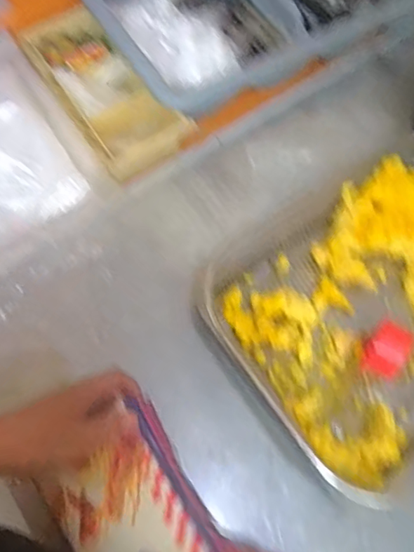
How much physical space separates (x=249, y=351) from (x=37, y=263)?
244 millimetres

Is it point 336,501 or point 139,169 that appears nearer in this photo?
point 336,501

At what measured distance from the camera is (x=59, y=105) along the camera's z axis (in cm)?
61.3

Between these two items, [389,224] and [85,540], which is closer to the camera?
[85,540]

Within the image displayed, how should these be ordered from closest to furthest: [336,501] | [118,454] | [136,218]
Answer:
[118,454] < [336,501] < [136,218]

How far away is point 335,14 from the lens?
0.701 m

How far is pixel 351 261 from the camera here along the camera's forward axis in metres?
0.608

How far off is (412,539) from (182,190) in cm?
41.8

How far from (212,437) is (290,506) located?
0.094m

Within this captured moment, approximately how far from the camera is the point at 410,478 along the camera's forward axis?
56.4cm

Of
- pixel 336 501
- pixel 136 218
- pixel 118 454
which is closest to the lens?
pixel 118 454

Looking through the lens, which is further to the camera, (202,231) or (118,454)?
(202,231)

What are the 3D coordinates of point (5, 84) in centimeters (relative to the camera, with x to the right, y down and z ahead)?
(-24.6, -23.4, 60.8)

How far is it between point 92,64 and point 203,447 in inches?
18.49

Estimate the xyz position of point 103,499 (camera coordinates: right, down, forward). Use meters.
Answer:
(-0.082, 0.173, 0.428)

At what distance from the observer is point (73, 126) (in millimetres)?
610

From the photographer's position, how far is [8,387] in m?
0.527

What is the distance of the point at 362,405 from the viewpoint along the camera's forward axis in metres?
0.563

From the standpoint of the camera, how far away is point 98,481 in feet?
1.413

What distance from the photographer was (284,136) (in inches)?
26.67

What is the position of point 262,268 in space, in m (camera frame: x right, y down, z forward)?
(0.062, -0.010, 0.606)

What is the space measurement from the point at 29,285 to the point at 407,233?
424mm

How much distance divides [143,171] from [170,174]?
3.4 cm
